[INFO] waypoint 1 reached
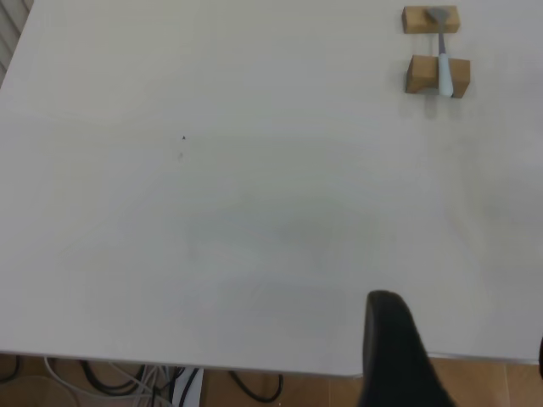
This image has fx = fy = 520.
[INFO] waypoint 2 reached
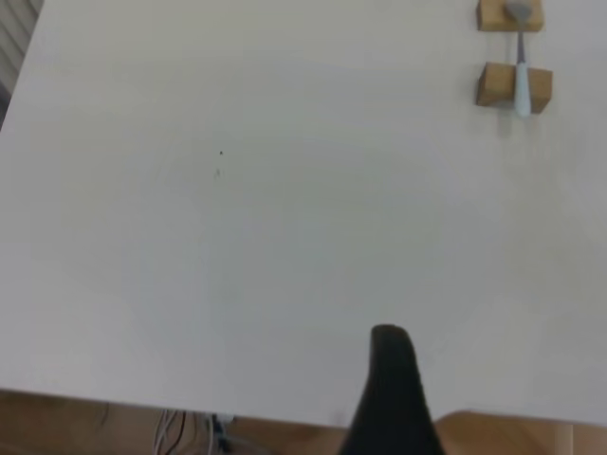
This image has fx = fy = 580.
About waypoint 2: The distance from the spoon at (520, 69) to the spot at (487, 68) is 2.8 centimetres.
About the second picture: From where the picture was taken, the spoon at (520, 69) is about 53.1 centimetres away.
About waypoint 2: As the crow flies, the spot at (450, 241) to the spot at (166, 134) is 28.5 centimetres.
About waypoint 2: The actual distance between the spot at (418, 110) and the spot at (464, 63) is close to 7.0 centimetres.
